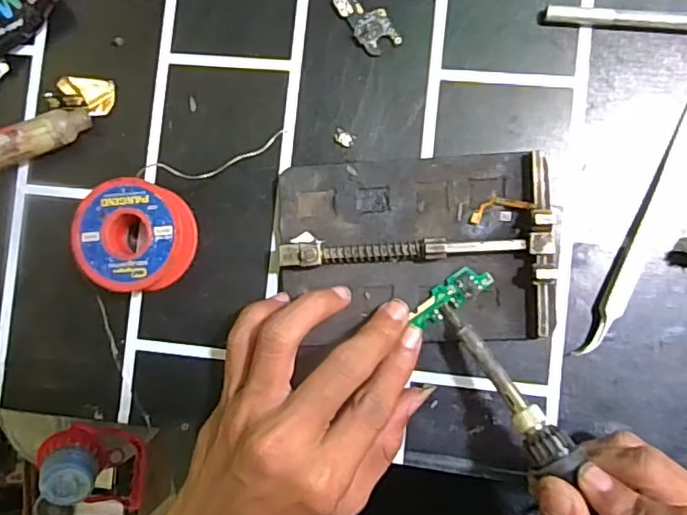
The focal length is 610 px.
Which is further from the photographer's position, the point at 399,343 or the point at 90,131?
the point at 90,131

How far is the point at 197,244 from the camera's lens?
1.024 ft

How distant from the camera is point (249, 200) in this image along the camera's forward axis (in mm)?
312

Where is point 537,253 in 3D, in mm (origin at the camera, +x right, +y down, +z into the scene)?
(88, -2, 286)

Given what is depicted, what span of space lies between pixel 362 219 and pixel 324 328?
0.056m

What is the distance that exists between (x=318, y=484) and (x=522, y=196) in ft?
0.530

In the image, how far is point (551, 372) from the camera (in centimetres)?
30.1

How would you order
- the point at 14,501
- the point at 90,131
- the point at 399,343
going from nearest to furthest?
the point at 399,343, the point at 90,131, the point at 14,501

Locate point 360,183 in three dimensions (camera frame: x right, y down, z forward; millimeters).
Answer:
(8, -36, 301)

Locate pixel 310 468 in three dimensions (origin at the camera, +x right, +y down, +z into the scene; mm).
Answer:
(-13, 85, 247)

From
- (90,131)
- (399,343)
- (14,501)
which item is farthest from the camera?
(14,501)

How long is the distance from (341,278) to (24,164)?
18.0 centimetres

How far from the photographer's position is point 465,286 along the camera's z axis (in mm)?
295

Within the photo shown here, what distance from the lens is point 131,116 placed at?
318mm

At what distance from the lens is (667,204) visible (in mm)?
298

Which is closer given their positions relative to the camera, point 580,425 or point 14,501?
point 580,425

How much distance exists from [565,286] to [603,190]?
0.049m

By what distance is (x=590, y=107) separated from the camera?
1.007 ft

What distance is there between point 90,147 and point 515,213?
22.1 centimetres

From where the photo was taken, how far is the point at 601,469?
24.9 centimetres

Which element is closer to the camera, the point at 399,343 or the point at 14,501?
the point at 399,343

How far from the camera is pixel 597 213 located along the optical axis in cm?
30.2

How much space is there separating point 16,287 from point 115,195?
0.085m
